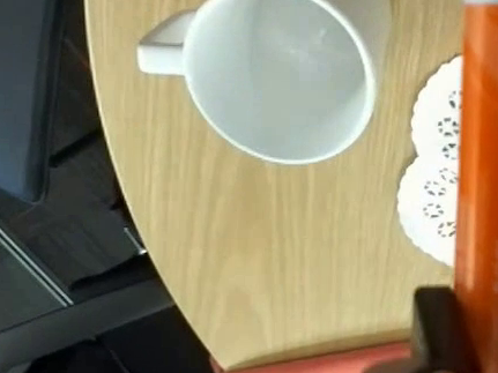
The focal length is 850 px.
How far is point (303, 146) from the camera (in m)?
0.428
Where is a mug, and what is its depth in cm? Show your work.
Location: (273, 52)
Edge pixels: (203, 116), (388, 3)
Size in pixels = √((388 - 203)² + (116 - 3)²) = 217 px
Actual size ≈ 10.9 cm
Depth = focal length · actual size / size in pixels = 850 · 10.9 / 217 = 42.7 cm
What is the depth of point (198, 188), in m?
0.572
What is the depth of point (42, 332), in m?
0.930
